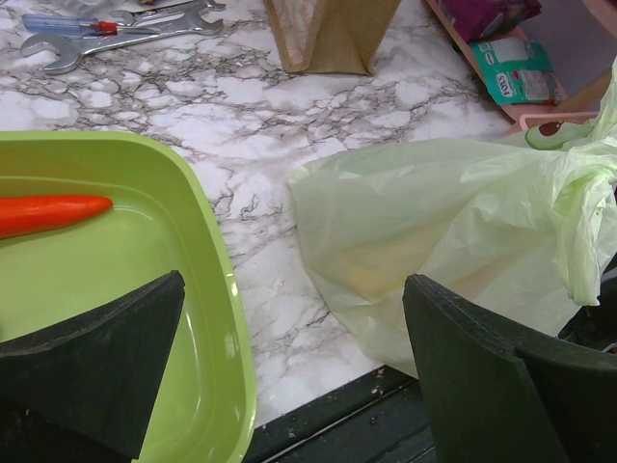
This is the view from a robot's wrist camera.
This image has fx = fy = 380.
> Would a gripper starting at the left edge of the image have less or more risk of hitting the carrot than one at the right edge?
more
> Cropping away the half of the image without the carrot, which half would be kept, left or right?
left
